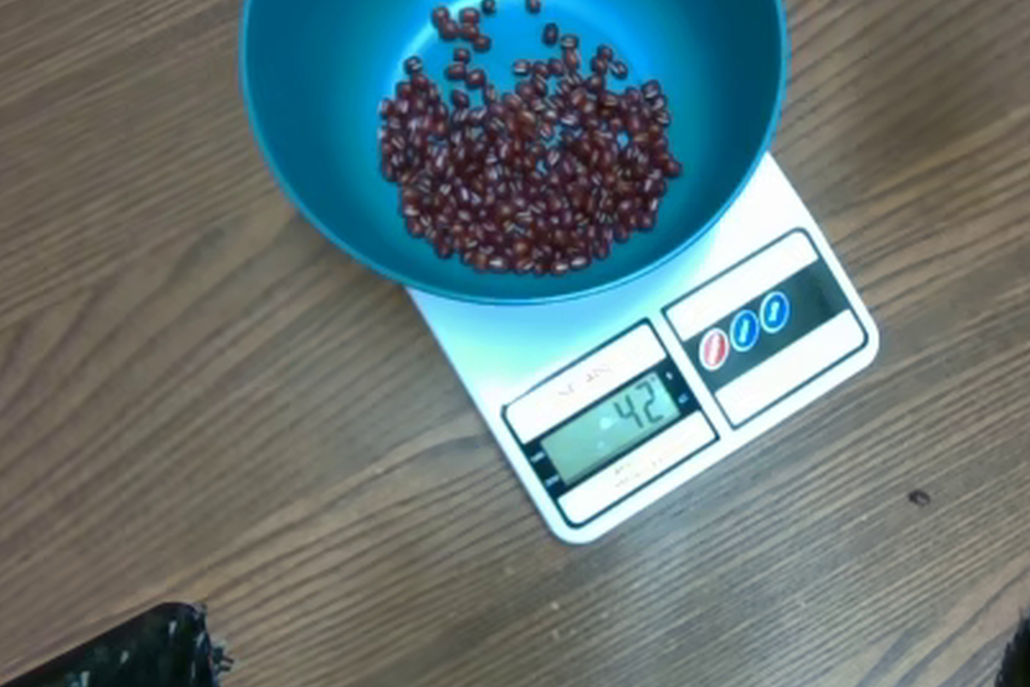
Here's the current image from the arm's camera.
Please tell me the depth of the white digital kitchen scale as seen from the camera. About 32 centimetres
